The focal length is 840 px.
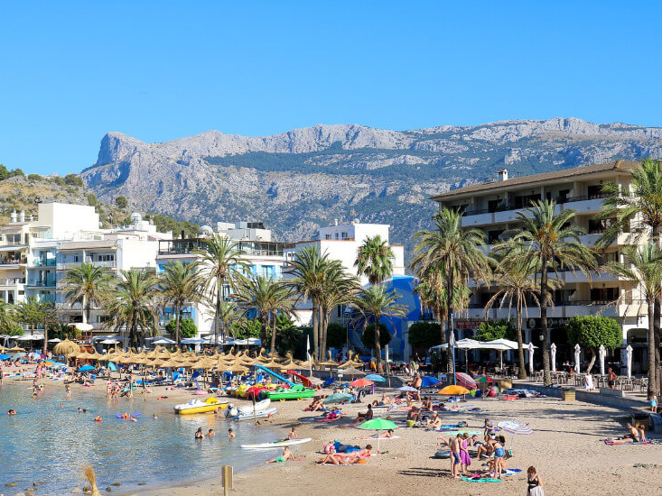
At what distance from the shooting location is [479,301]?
2702 inches

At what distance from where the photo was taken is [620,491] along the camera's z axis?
2387 centimetres

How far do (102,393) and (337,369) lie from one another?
748 inches

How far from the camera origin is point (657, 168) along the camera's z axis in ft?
146

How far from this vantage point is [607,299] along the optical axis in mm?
59472

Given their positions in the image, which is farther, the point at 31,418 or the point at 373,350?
the point at 373,350

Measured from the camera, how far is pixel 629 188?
60.3 meters

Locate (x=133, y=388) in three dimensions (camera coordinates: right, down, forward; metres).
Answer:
(-15.58, 11.06, 66.33)

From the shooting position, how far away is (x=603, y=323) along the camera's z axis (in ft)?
180

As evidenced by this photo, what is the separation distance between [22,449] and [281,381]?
953 inches

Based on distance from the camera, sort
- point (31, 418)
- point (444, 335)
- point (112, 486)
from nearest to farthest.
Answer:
point (112, 486), point (31, 418), point (444, 335)

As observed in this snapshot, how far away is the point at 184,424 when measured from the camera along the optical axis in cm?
4672

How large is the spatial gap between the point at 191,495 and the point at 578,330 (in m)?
35.1

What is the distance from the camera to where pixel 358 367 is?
65.2 metres

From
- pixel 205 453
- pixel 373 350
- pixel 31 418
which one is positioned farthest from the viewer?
pixel 373 350

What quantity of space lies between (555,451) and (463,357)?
36.2 meters

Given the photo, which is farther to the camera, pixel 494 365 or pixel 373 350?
pixel 373 350

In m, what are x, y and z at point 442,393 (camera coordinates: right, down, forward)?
(5.76, 7.56, 43.85)

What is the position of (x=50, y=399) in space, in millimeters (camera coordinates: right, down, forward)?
(-20675, 11138, 61927)

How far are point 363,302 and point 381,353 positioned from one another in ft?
38.4

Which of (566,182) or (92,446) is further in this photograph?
(566,182)

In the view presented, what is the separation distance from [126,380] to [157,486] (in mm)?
40155

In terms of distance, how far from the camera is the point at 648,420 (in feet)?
110
